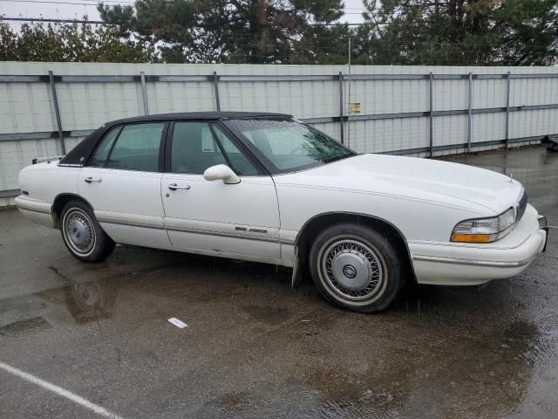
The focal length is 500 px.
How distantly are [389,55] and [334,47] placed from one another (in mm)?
2994

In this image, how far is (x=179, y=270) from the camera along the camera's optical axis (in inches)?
199

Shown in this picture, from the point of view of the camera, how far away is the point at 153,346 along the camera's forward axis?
3.45 m

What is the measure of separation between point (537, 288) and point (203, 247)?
2837 mm

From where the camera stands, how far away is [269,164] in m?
4.08

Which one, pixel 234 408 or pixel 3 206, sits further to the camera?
pixel 3 206

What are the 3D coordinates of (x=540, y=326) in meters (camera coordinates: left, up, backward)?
(-1.83, -0.81, -3.52)

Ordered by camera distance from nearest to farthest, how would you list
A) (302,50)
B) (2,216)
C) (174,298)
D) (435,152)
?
(174,298), (2,216), (435,152), (302,50)

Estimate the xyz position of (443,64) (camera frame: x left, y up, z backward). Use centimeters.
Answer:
(-794, 701, -2430)

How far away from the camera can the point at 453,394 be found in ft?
9.05

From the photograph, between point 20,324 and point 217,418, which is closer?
point 217,418

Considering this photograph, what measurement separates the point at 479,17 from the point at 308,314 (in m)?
24.8

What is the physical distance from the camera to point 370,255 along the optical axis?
3.68m

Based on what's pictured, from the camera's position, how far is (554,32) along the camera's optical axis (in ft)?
80.6

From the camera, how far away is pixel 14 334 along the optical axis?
371 centimetres

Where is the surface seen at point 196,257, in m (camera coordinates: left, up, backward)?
(0.89, -0.51, -5.45)

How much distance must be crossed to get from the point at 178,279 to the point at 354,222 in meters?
1.92

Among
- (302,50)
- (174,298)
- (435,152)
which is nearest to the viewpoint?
(174,298)

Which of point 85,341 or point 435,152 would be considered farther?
point 435,152

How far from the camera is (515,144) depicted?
15297 mm

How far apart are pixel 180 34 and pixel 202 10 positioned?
6.03ft

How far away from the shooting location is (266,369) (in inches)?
122

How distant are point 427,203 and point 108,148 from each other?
10.5ft
